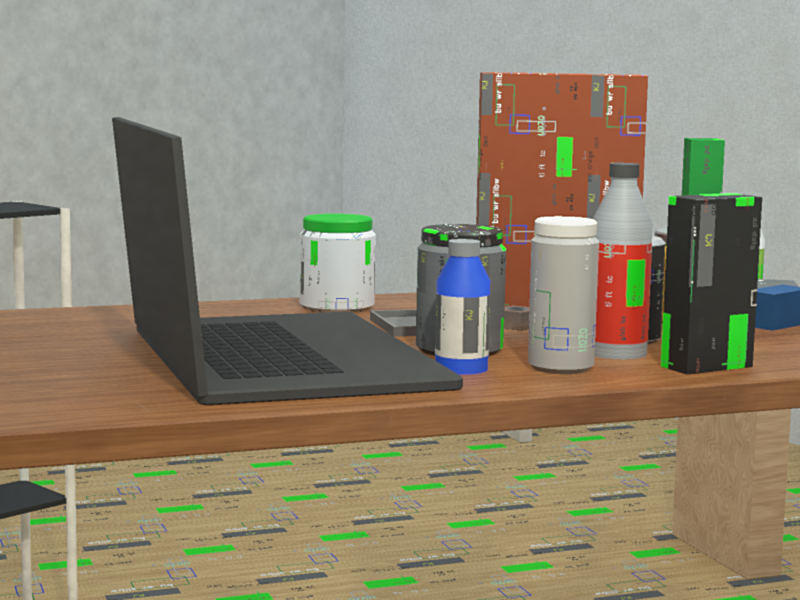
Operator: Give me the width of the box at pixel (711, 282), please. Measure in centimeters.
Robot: 9
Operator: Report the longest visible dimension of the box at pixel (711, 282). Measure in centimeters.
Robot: 17
